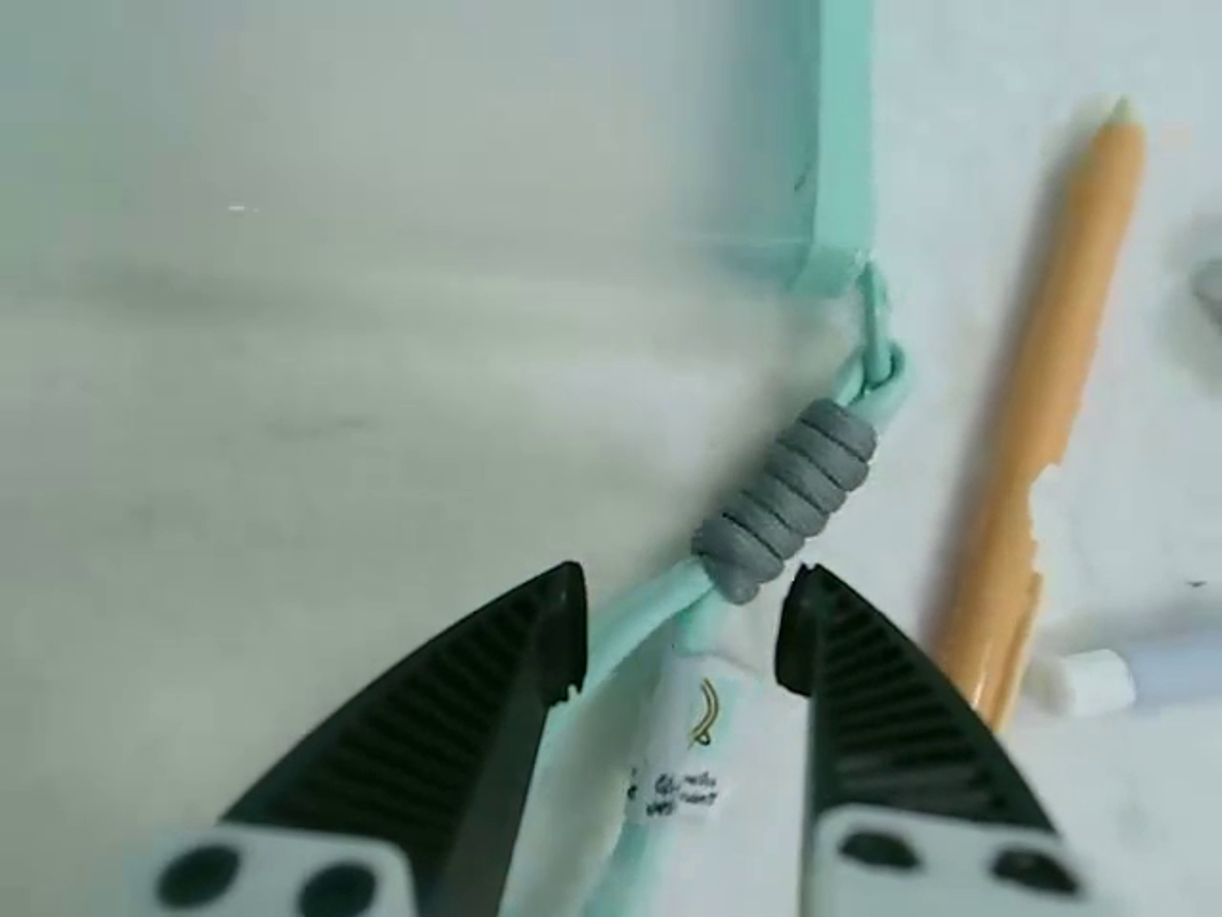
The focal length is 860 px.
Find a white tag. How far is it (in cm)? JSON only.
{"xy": [680, 753], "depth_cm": 15.3}
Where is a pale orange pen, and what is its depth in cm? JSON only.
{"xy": [1051, 383], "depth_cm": 16.0}
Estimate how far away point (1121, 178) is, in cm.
15.9
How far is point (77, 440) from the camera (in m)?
0.16
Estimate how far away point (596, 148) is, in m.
0.16
